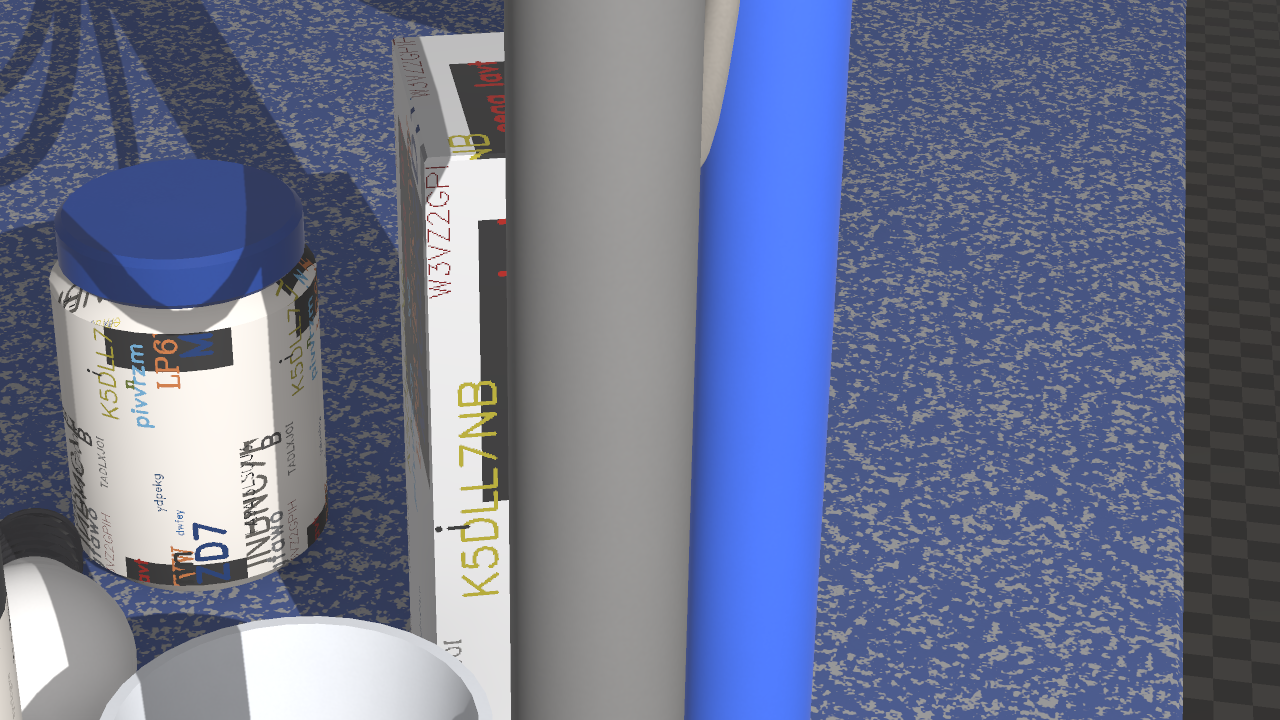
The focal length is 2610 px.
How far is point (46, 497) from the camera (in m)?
0.795
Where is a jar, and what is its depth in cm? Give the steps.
Location: (190, 373)
Edge pixels: (177, 159), (198, 590)
Apparent size = sqrt((198 - 177)^2 + (590 - 159)^2) = 432 px
Actual size: about 12.4 cm
Depth = focal length * actual size / apparent size = 2610 * 12.4 / 432 = 74.9 cm
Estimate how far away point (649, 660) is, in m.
0.322
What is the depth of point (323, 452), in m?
0.763
